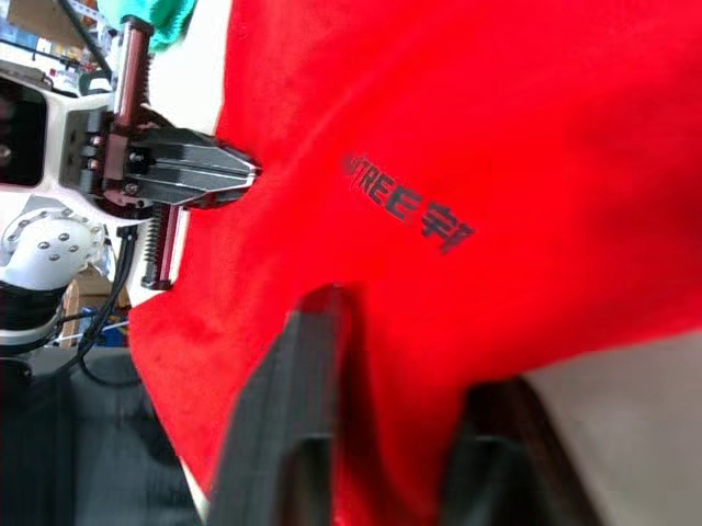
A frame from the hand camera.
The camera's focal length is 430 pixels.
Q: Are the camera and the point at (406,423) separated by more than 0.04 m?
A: Yes
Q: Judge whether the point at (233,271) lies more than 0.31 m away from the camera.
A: No
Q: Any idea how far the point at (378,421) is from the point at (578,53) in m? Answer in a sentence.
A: The point at (378,421) and the point at (578,53) sit about 0.068 m from each other.
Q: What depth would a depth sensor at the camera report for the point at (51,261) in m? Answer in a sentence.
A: Seen from the camera, the point at (51,261) lies at a depth of 0.275 m.
